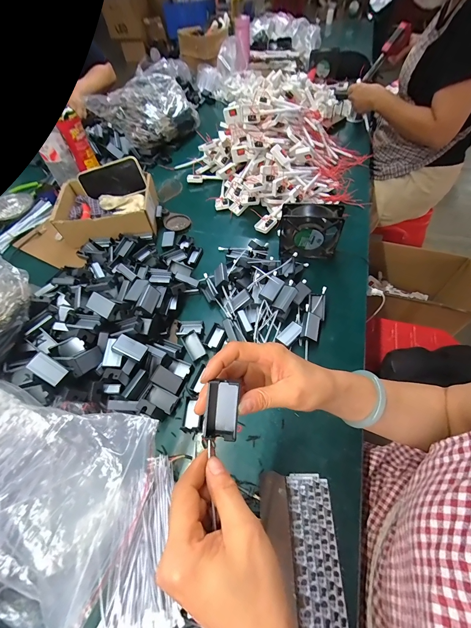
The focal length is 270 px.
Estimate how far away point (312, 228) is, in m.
0.556
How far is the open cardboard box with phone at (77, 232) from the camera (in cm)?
67.5
